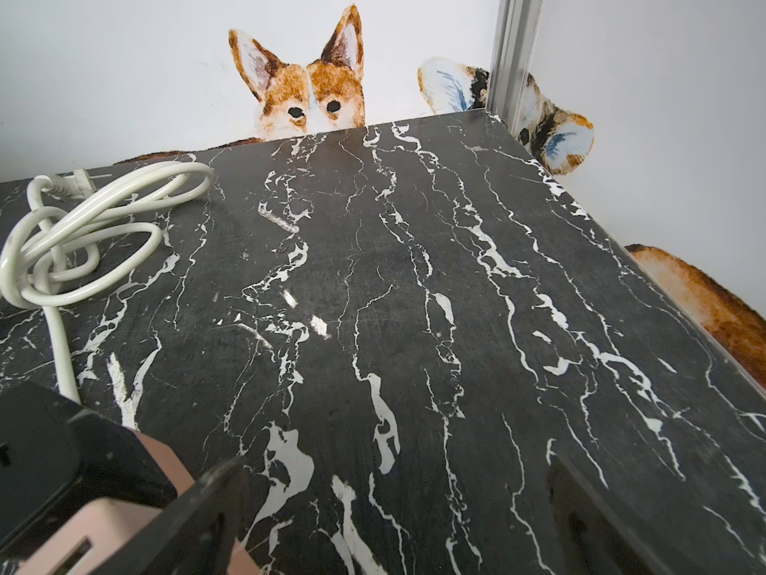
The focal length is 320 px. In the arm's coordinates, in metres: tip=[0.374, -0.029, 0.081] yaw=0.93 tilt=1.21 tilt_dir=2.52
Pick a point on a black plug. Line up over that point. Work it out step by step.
Black plug: pixel (16, 458)
Where the gripper would land: (406, 521)
Gap right in the picture ≈ -0.111 m
Gap up in the picture ≈ 0.001 m
Picture right, in the arm's axes = (cos(yaw), sin(yaw)) = (cos(0.93), sin(0.93)) = (0.598, 0.802)
Picture up, in the arm's axes = (-sin(yaw), cos(yaw)) = (-0.802, 0.598)
Move = gap right × picture right + gap up × picture up = -0.111 × (0.598, 0.802) + 0.001 × (-0.802, 0.598) = (-0.067, -0.088) m
New position = tip + move = (0.374, -0.029) + (-0.067, -0.088) = (0.307, -0.117) m
Length of the move = √((-0.067)² + (-0.088)²) = 0.111 m
Lined up already (within 0.02 m)? 0.111 ≥ 0.02, so no
